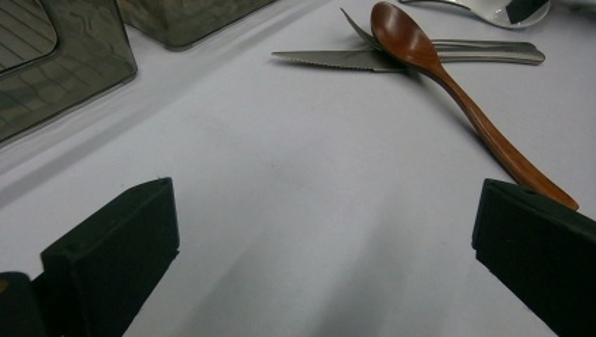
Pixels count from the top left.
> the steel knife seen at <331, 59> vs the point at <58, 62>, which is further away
The steel knife seen at <331, 59>.
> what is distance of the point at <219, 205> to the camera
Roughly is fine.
~140 mm.
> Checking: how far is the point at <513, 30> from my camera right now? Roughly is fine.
~290 mm.
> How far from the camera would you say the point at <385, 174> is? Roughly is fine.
~163 mm.
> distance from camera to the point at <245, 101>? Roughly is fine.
~183 mm.
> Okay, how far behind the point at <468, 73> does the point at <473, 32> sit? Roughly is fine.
~43 mm.
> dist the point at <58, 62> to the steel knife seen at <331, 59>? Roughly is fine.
~154 mm.
